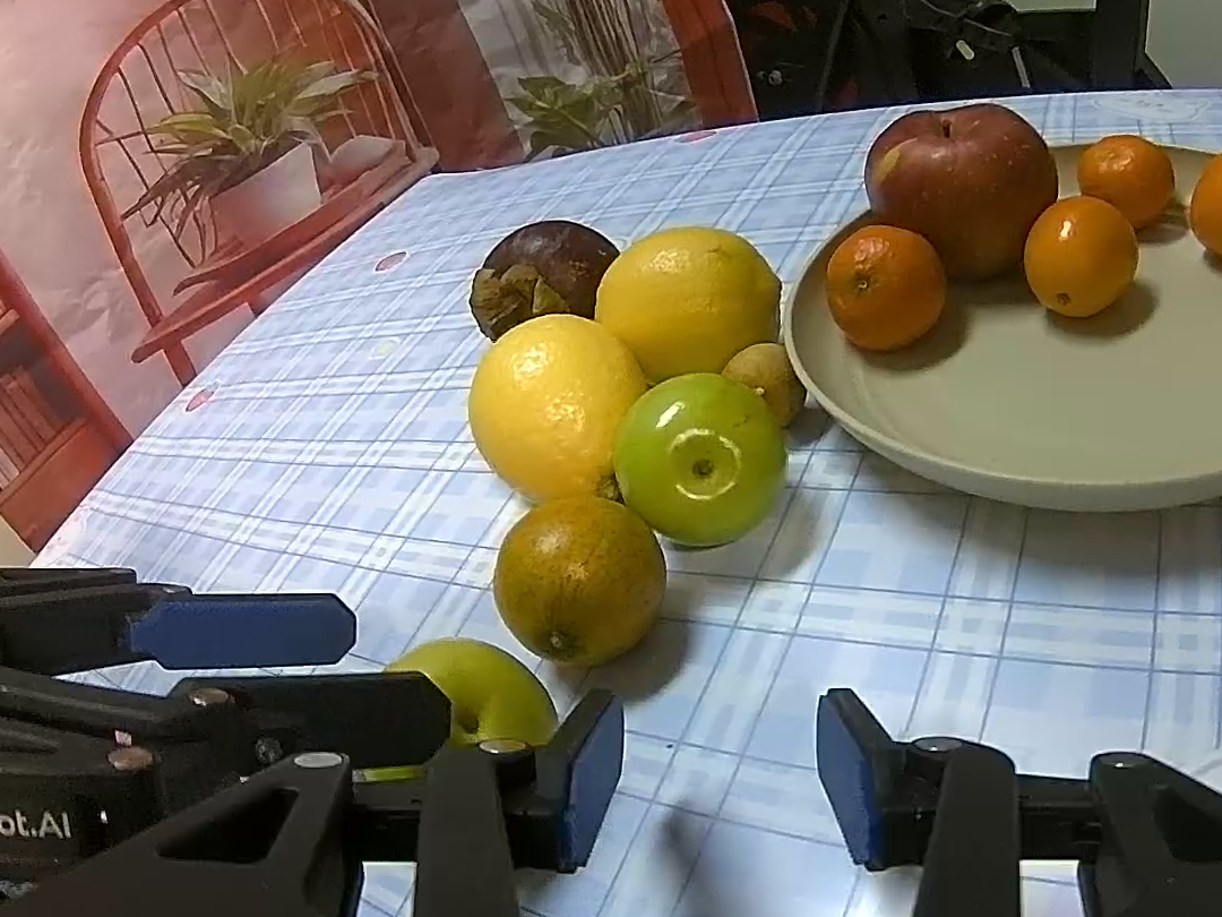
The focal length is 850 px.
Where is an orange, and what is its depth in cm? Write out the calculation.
Location: (886, 276)
Edge pixels: (886, 225), (886, 350)
Span in the image = 350 - 225 = 125 px
Real span: about 3.9 cm
Depth = focal length * real span / span in the image = 850 * 3.9 / 125 = 26.5 cm
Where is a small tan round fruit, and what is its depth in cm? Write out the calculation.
Location: (578, 573)
Edge pixels: (497, 560), (661, 601)
Span in the image = sqrt((661 - 497)^2 + (601 - 560)^2) = 169 px
Real span: about 4.1 cm
Depth = focal length * real span / span in the image = 850 * 4.1 / 169 = 20.6 cm
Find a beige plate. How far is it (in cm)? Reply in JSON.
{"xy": [1213, 378], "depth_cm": 20.9}
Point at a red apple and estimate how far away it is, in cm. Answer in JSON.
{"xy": [967, 179], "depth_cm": 24.2}
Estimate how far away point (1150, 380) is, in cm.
21.8
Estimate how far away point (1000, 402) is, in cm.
23.4
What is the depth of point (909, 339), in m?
0.26
